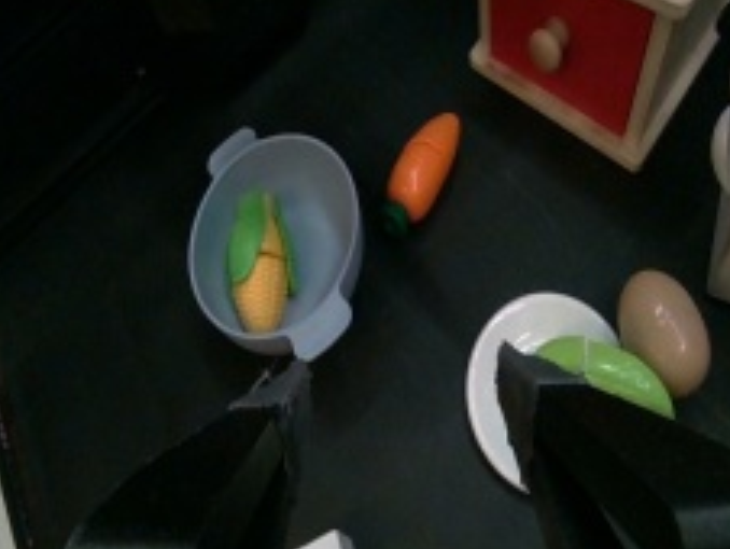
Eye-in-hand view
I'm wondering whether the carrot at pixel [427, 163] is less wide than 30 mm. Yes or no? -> no
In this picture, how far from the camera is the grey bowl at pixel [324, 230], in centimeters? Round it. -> Around 44 cm.
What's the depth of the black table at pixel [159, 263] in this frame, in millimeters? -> That's 483 mm.
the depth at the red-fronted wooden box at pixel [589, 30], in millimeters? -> Approximately 378 mm.
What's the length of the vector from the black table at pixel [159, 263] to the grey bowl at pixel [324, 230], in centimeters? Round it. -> About 17 cm, straight-line.
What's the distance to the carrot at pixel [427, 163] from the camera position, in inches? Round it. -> It's roughly 17 in from the lens.
